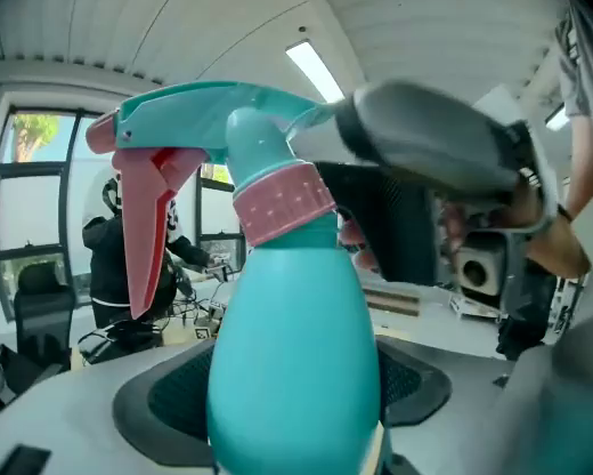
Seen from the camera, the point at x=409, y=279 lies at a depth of 0.105 m.
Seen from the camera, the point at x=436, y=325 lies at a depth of 1.806 m.
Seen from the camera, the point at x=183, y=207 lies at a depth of 2.126 m.
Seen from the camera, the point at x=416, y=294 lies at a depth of 2.637 m.
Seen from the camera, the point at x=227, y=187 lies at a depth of 2.743 m.
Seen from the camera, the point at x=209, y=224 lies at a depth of 2.511 m.
